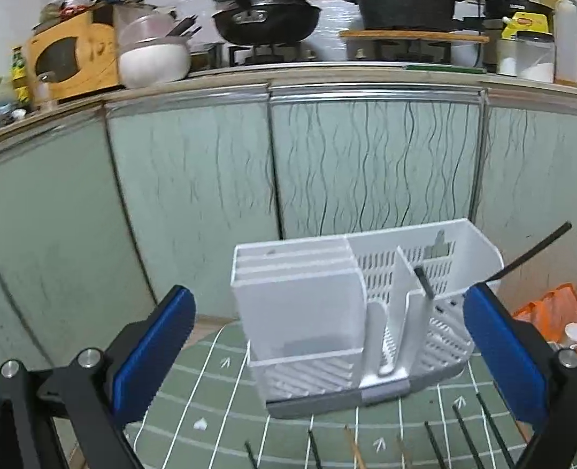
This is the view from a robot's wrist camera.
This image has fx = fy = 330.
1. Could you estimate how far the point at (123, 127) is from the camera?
72.9 cm
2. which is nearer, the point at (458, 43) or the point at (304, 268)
the point at (304, 268)
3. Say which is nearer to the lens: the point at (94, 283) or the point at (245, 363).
the point at (245, 363)
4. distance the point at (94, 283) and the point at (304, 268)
70.6 cm
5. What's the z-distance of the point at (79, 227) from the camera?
68.5 cm
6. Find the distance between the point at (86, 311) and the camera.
70.6 cm
